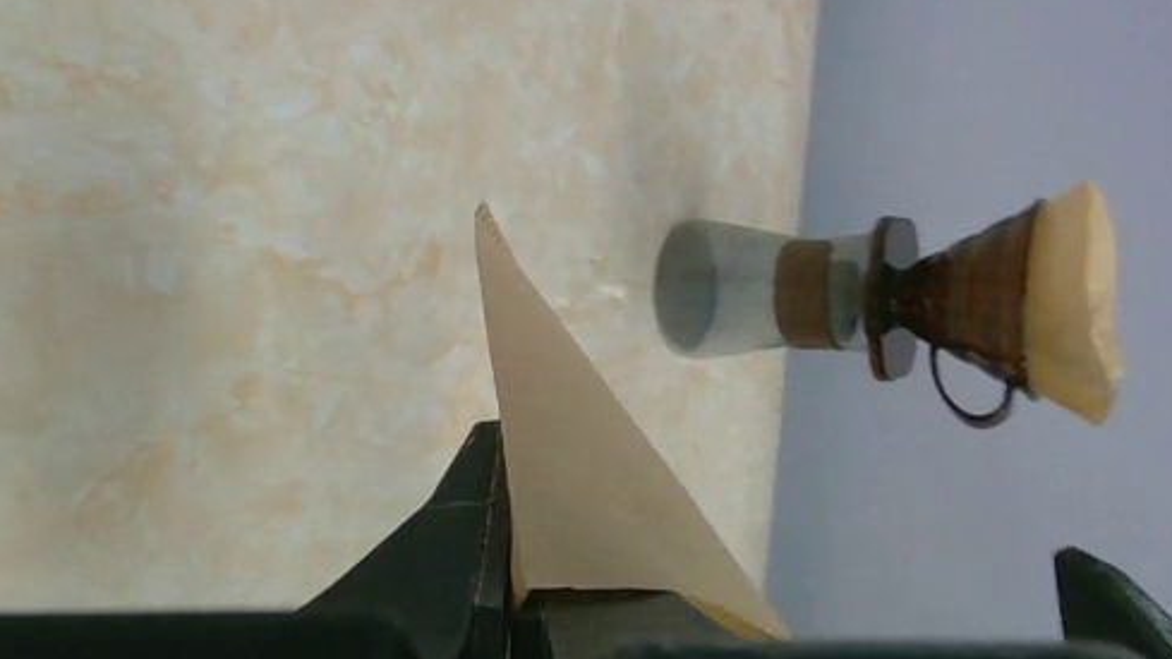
Question: How much does the paper at (1072,267) measure along its longest side? In inches, please. Digits only.
Answer: 4.3

Question: please estimate depth for the paper at (1072,267)
In inches, please. Digits only.
Answer: 17.4

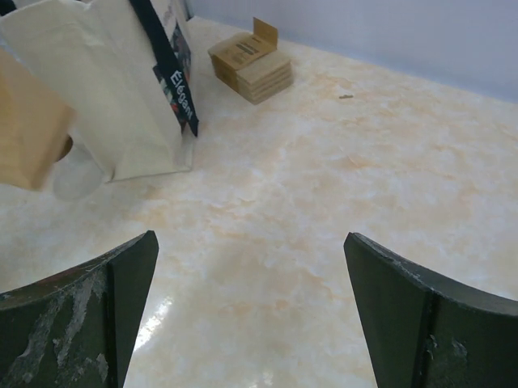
Question: please estimate depth for the cardboard box at (248,64)
In inches, please. Digits only.
Answer: 22.8

